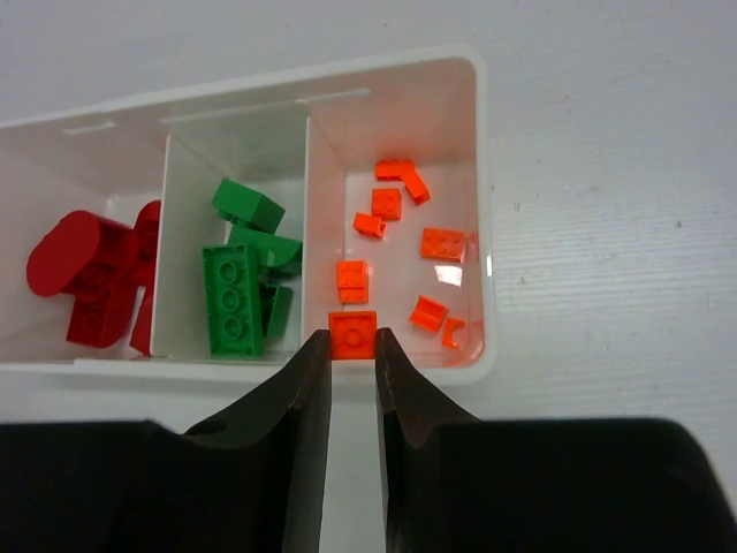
<question>What's the z-distance of the point at (717, 25) from the camera, in cm? Return JSON.</question>
<answer>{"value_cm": 25.5}</answer>
<question>Looking at this photo, what's the depth of the point at (266, 125), in cm? Return JSON.</question>
<answer>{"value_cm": 24.5}</answer>
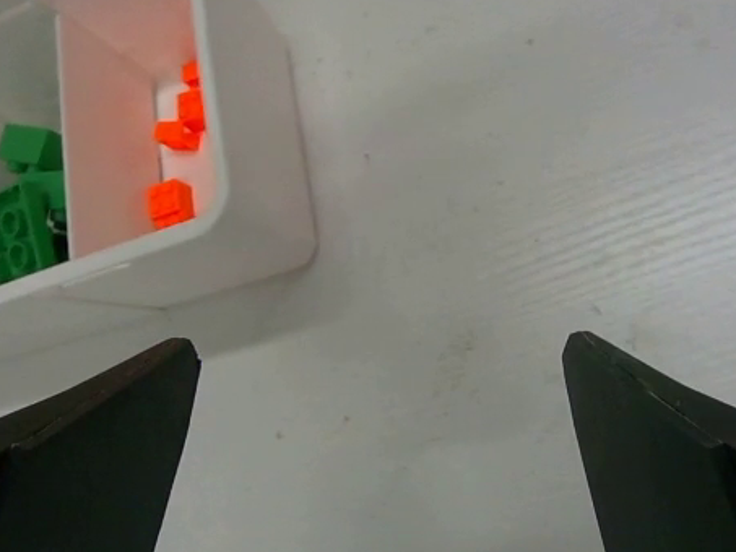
<question>What's the z-distance of the point at (558, 164) from the camera, in cm? Return JSON.</question>
<answer>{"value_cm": 25.9}</answer>
<question>Looking at this photo, what's the depth of the point at (536, 466), in cm? Return JSON.</question>
<answer>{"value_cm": 24.2}</answer>
